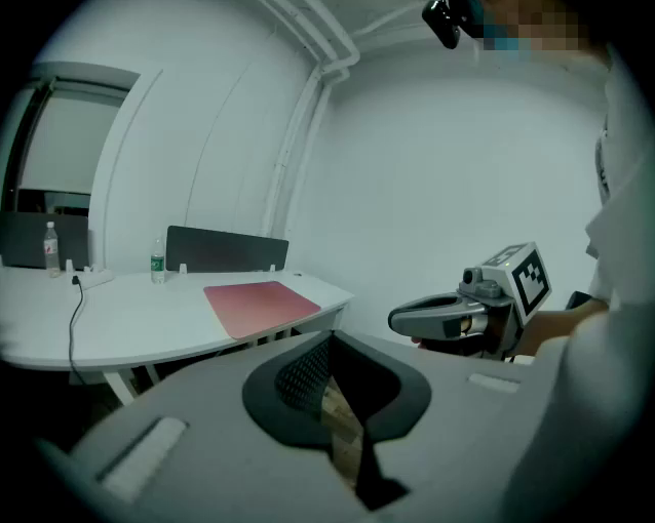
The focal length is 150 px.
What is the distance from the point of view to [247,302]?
0.624 m

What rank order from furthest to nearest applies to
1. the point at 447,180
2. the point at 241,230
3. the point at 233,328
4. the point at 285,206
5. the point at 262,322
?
the point at 285,206
the point at 241,230
the point at 447,180
the point at 262,322
the point at 233,328

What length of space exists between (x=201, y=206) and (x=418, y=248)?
1340 mm

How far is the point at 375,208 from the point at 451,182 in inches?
20.97

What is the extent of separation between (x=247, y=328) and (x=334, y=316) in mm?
743

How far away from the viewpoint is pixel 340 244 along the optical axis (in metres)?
1.167

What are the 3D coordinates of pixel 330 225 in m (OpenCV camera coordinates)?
(0.020, -0.293, 1.218)

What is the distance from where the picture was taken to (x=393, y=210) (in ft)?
3.127

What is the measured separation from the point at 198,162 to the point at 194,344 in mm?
937

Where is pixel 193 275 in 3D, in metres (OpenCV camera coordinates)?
(-0.732, 0.078, 0.694)

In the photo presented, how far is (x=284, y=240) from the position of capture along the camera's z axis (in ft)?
3.772

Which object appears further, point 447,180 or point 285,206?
point 285,206

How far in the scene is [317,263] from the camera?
128.1cm

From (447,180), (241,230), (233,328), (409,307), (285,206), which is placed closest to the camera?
(409,307)

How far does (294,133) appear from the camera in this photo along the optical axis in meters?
0.990

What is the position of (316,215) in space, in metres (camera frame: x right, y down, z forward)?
(-0.092, -0.391, 1.288)

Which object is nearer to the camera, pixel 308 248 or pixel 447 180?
pixel 447 180

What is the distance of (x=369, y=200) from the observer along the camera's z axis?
3.423 ft

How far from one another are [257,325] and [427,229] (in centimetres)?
101.7

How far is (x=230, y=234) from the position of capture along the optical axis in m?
0.825

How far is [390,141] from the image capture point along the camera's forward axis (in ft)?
3.075

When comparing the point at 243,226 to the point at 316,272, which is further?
the point at 316,272

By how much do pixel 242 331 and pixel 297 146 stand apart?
1.369 meters
